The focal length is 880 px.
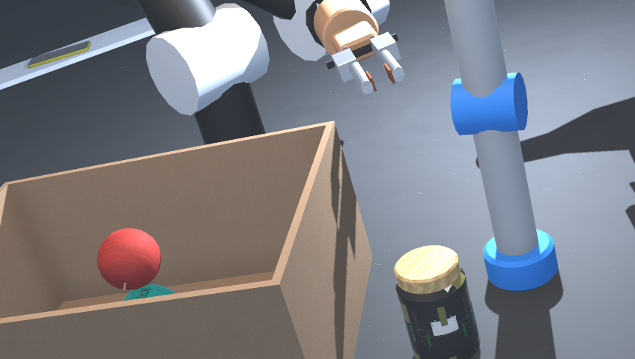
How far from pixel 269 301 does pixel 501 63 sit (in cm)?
29.8

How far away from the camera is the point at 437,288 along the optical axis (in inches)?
29.46

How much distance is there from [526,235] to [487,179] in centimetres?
7.1

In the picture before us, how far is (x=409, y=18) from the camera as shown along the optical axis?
1759 millimetres

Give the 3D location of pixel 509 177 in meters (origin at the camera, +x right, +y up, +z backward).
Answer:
(0.178, 0.002, -0.818)

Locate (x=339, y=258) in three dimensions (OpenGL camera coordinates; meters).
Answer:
(0.021, -0.076, -0.849)

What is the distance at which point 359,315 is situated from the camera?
0.887 m

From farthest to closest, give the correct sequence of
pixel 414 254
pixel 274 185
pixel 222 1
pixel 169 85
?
pixel 222 1 → pixel 169 85 → pixel 274 185 → pixel 414 254

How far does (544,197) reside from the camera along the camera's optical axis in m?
1.007

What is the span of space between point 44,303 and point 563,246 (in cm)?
60.0

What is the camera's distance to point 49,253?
1055 millimetres

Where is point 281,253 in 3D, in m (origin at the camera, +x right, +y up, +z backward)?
(-0.028, -0.059, -0.702)

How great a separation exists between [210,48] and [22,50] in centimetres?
154.8

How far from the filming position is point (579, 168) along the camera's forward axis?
41.10 inches

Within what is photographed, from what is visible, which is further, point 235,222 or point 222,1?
point 222,1

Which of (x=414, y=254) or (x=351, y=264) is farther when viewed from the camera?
(x=351, y=264)

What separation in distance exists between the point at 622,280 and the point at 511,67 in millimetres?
614

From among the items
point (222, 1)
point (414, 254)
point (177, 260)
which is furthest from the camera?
point (222, 1)

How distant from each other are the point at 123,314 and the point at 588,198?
54.1 centimetres

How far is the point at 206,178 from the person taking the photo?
0.971 meters

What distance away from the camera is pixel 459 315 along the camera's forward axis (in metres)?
0.764

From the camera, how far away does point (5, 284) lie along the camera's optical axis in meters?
0.982
